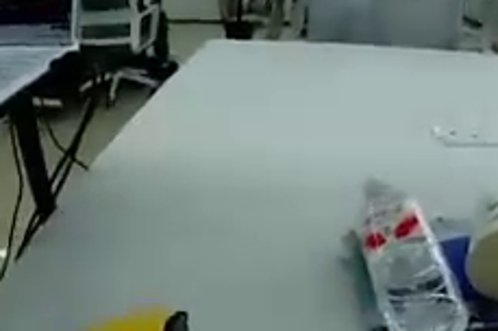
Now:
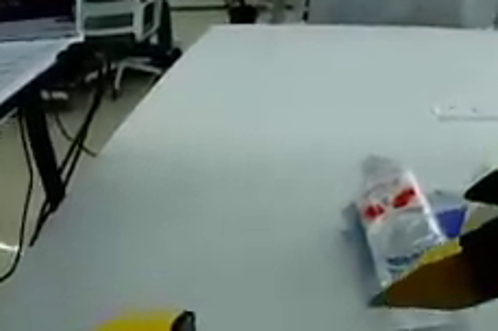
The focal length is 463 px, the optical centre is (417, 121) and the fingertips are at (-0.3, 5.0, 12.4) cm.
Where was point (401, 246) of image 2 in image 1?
[403, 277]
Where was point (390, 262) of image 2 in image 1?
[391, 293]
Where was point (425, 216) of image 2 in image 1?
[428, 246]
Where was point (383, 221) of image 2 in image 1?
[385, 250]
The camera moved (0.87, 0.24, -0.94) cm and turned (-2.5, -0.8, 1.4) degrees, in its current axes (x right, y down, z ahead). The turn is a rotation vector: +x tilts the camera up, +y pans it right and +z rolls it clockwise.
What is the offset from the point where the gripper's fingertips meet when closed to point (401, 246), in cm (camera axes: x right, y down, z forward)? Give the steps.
In image 1: (403, 277)
Lens distortion: small
Corrected for the turn = (403, 277) rotated by (2.5, 0.8, -1.4) degrees = (413, 255)
Disparity in x = 413 - 401 = 12 px
Pixels from centre = 413 - 417 = -4 px
Depth = (focal length · move right - pixels from centre · move ahead) / disparity = (463 · 0.87 - (-4) · (-0.94)) / 12 = (402.81 - 3.76) / 12 = 399.05 / 12 = 33.3 cm
Right of the camera ≈ -1.2 cm
Down from the camera ≈ 9.2 cm
Offset = (right, down, depth) - fingertips = (-1.2, 9.2, 33.3) - (-0.3, 5.0, 12.4) = (-0.9, 4.2, 20.9) cm
Between the fingers? no
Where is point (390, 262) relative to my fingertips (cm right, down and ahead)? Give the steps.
In image 1: (391, 293)
Lens distortion: small
Corrected for the turn = (391, 293) rotated by (2.5, 0.8, -1.4) degrees = (402, 271)
Disparity in x = 402 - 390 = 12 px
Pixels from centre = 402 - 417 = -15 px
Depth = (focal length · move right - pixels from centre · move ahead) / disparity = (463 · 0.87 - (-15) · (-0.94)) / 12 = (402.81 - 14.1) / 12 = 388.71 / 12 = 32.4 cm
Right of the camera ≈ -2.0 cm
Down from the camera ≈ 10.2 cm
Offset = (right, down, depth) - fingertips = (-2.0, 10.2, 32.4) - (-0.3, 5.0, 12.4) = (-1.7, 5.2, 20.0) cm
Between the fingers? no
